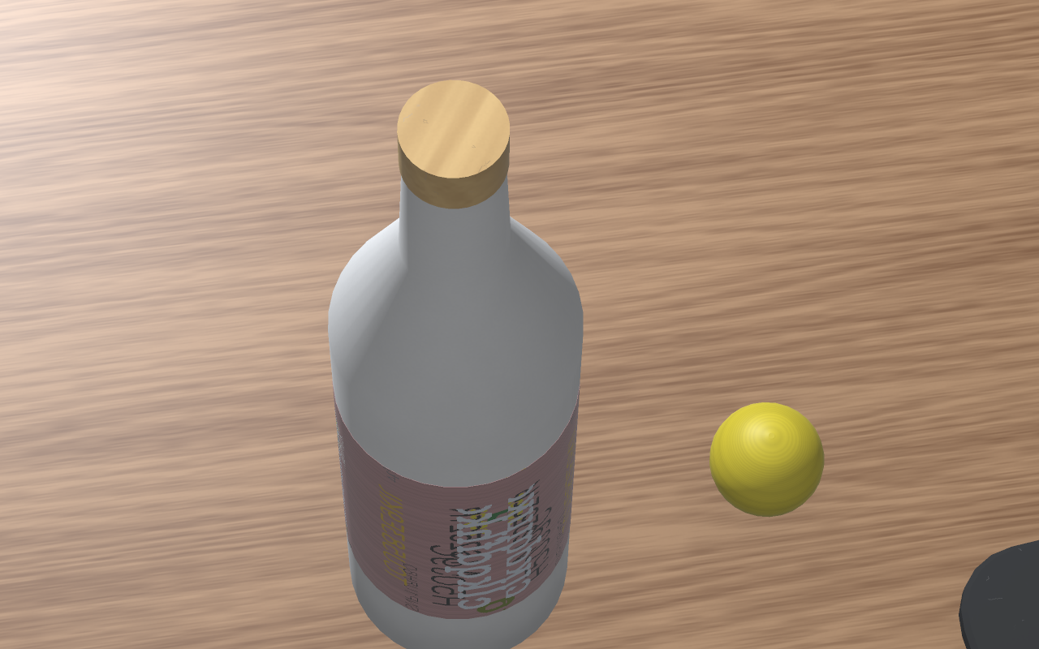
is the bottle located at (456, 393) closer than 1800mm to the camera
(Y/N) Y
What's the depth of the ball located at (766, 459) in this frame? approximately 1102mm
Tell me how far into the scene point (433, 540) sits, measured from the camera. approximately 1014mm
